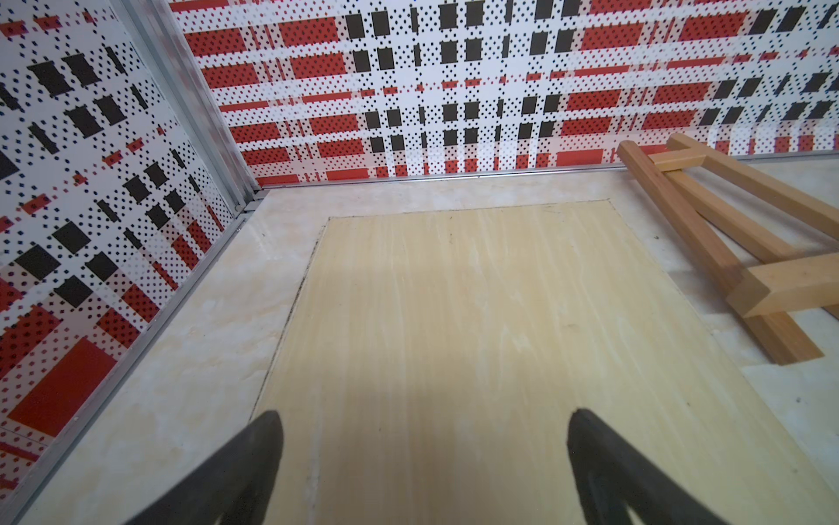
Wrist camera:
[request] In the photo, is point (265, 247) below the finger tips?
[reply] Nope.
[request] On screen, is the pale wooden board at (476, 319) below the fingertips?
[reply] Nope.
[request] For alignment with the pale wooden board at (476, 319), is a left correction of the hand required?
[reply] Nope.
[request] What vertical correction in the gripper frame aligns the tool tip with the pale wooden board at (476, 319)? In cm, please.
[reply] Down by 6 centimeters.
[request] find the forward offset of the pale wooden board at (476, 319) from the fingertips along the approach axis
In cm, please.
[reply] 13 centimeters.
